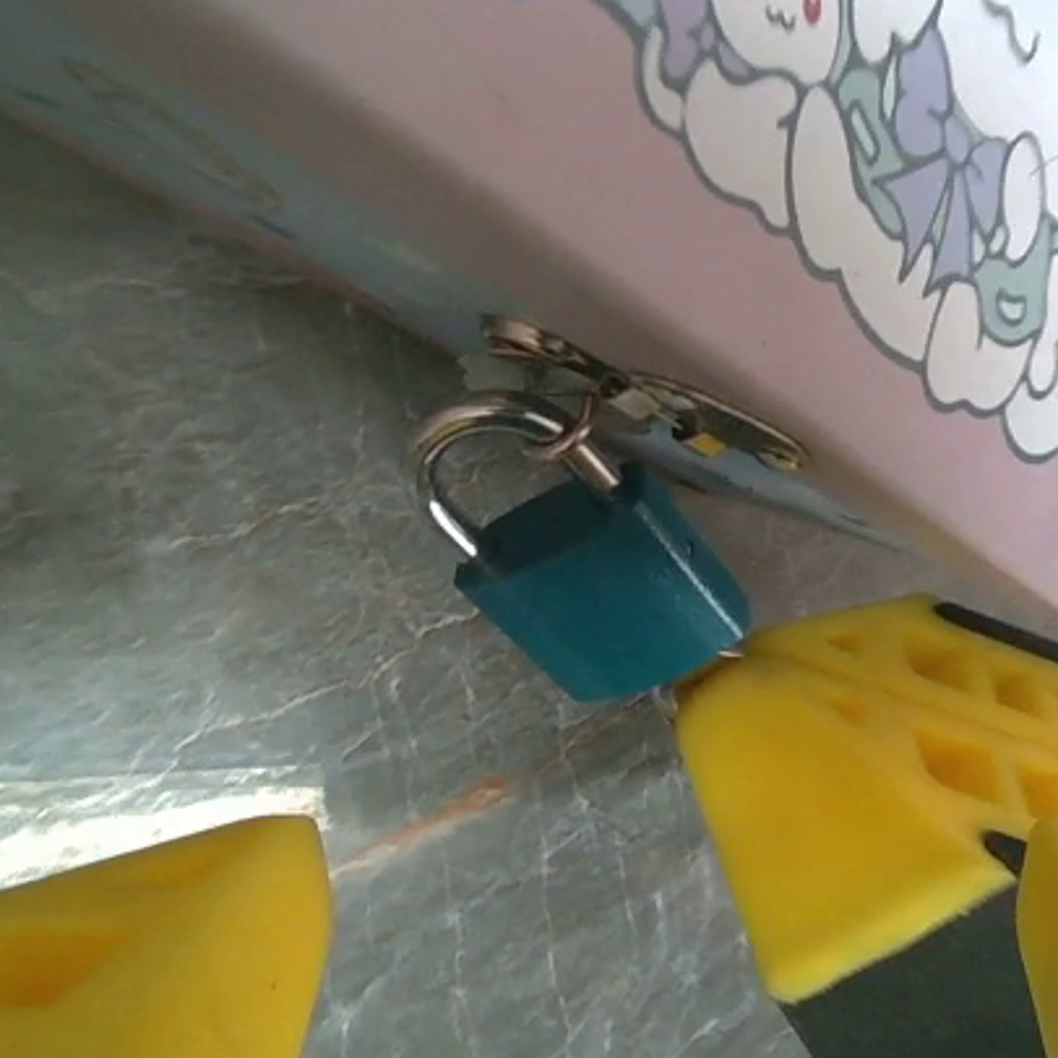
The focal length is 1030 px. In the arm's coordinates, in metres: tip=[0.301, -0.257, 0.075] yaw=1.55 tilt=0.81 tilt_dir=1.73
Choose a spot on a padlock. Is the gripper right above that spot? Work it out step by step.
Padlock: at (587, 574)
Spot straight below the gripper: (323, 640)
Gap right in the image ≈ 0.012 m
Gap up in the image ≈ 0.019 m
Image right, in the arm's axes = (cos(yaw), sin(yaw)) = (cos(1.55), sin(1.55)) = (0.021, 1.000)
Image up, in the arm's axes = (-sin(yaw), cos(yaw)) = (-1.000, 0.021)
Move = gap right × image right + gap up × image up = 0.012 × (0.021, 1.000) + 0.019 × (-1.000, 0.021) = (-0.019, 0.012) m
New position = tip + move = (0.301, -0.257) + (-0.019, 0.012) = (0.282, -0.245) m
Length of the move = √((-0.019)² + 0.012²) = 0.022 m
Lined up (within 0.02 m)? 0.022 ≥ 0.02, so no
